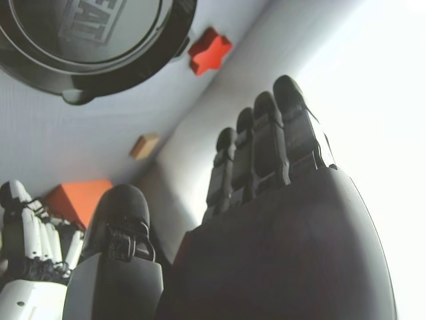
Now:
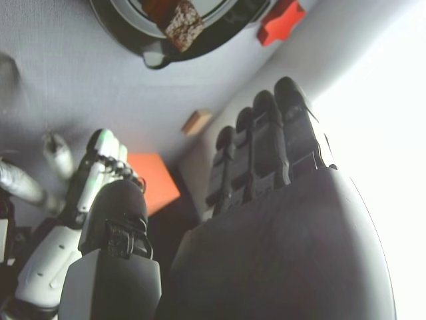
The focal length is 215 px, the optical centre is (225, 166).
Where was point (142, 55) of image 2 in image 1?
[60, 93]
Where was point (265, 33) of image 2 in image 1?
[195, 64]
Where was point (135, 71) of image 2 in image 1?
[61, 106]
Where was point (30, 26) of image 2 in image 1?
out of view
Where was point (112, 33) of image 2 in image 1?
[18, 78]
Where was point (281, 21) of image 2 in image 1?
[208, 53]
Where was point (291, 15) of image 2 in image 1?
[217, 47]
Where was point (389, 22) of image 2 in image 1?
[307, 51]
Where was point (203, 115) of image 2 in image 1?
[149, 140]
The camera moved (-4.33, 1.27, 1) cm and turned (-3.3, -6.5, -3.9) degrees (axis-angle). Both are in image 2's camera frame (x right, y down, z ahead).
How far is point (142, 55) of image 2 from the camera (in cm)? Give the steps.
Match in image 1: (60, 93)
Lens distortion: small
Corrected for the turn = (60, 93) rotated by (3.3, 6.5, 3.9) degrees = (98, 75)
Shift in x = 98 − 142 = -44 px
Pixels from centre = 98 − 225 = -127 px
Depth = (focal length × move right − pixels from centre × move ahead) ÷ shift = (215 × (-4.33) − (-127) × 1) ÷ (-44) = (-930.95 − (-127)) ÷ (-44) = -803.95 ÷ (-44) = 18.3 cm
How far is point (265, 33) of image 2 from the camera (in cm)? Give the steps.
Match in image 1: (195, 64)
Lens distortion: small
Corrected for the turn = (195, 64) rotated by (3.3, 6.5, 3.9) degrees = (227, 48)
Shift in x = 227 − 265 = -38 px
Pixels from centre = 227 − 225 = 2 px
Depth = (focal length × move right − pixels from centre × move ahead) ÷ shift = (215 × (-4.33) − 2 × 1) ÷ (-38) = (-930.95 − 2) ÷ (-38) = -932.95 ÷ (-38) = 24.6 cm
